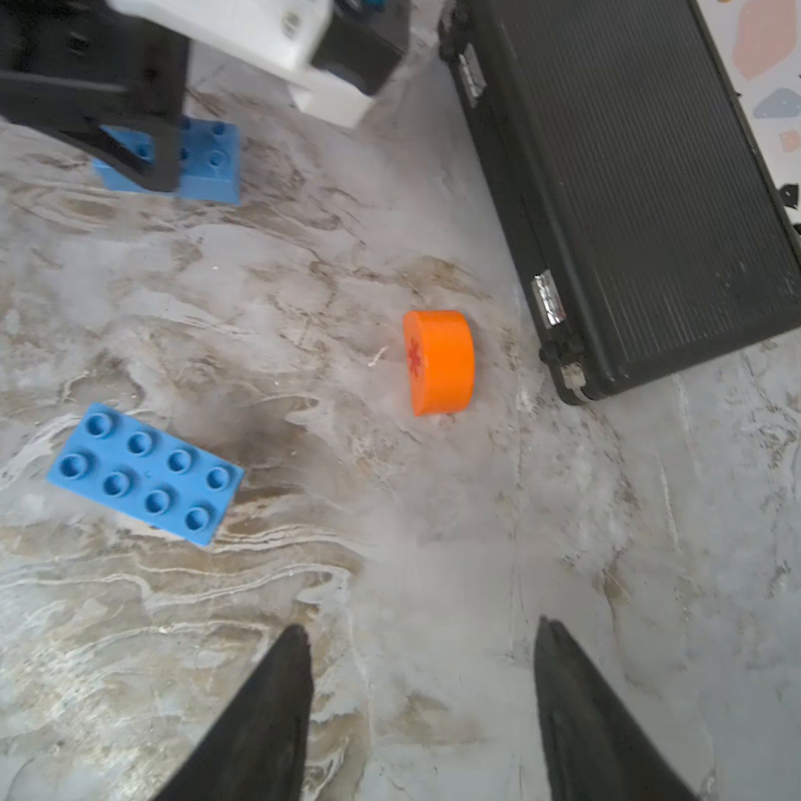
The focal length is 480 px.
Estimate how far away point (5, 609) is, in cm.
22.6
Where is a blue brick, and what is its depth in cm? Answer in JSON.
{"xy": [145, 472], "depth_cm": 18.9}
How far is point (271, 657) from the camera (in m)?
0.082
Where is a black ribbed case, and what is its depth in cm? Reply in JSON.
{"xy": [634, 174], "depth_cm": 32.4}
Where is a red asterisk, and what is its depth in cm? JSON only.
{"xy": [416, 360], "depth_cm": 29.5}
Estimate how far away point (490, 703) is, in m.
0.284
